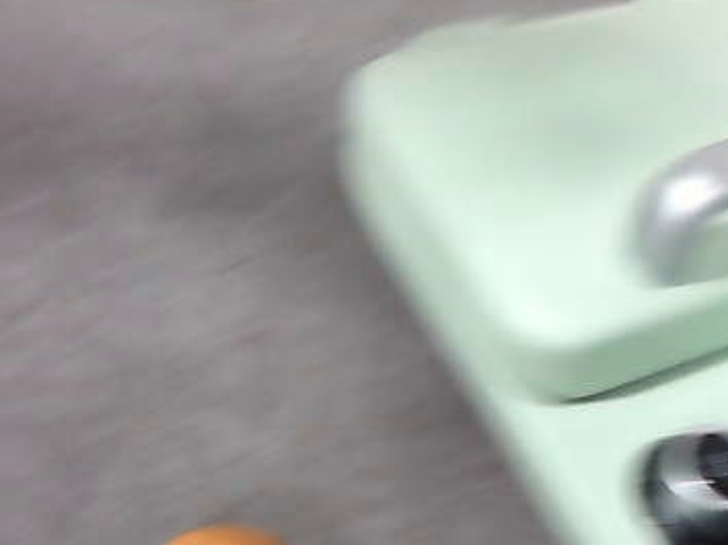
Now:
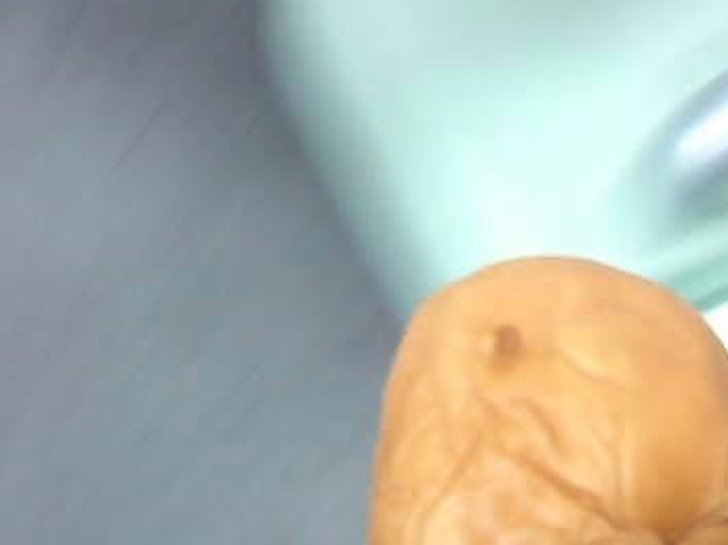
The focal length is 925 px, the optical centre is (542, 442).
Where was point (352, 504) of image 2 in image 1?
[394, 539]
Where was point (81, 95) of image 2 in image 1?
[207, 227]
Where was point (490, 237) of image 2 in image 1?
[524, 279]
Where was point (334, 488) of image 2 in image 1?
[379, 525]
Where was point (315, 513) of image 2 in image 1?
[361, 544]
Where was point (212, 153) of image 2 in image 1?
[306, 270]
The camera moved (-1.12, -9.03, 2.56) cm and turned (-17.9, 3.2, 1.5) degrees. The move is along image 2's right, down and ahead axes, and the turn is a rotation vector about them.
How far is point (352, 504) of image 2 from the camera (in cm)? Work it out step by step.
Same point in image 1: (394, 539)
Lens distortion: small
Without the rotation = (394, 539) rotated by (17.9, -3.2, -1.5) degrees = (336, 251)
Parallax in y = 251 − 504 = -253 px
Pixels from centre = 251 − 442 = -191 px
Depth = (focal length × move down − pixels from centre × move ahead) ÷ parallax = (925 × (-9.03) − (-191) × 2.56) ÷ (-253) = (-8352.75 − (-488.96)) ÷ (-253) = -7863.79 ÷ (-253) = 31.1 cm
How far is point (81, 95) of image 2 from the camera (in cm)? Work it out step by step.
Same point in image 1: (207, 227)
Lens distortion: small
Without the rotation = (207, 227) rotated by (17.9, -3.2, -1.5) degrees = (86, -112)
Parallax in y = -112 − 95 = -207 px
Pixels from centre = -112 − 442 = -554 px
Depth = (focal length × move down − pixels from centre × move ahead) ÷ parallax = (925 × (-9.03) − (-554) × 2.56) ÷ (-207) = (-8352.75 − (-1418.24)) ÷ (-207) = -6934.51 ÷ (-207) = 33.5 cm
